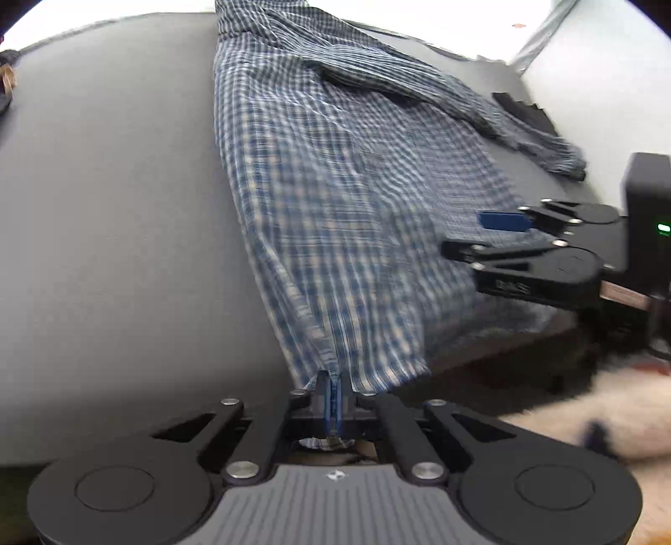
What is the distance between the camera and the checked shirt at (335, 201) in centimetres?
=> about 19.9 cm
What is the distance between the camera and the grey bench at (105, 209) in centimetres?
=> about 18.4 cm
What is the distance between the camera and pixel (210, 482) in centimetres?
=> about 5.5 cm
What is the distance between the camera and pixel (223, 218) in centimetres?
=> about 21.5 cm
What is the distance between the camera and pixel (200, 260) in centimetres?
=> about 19.8 cm
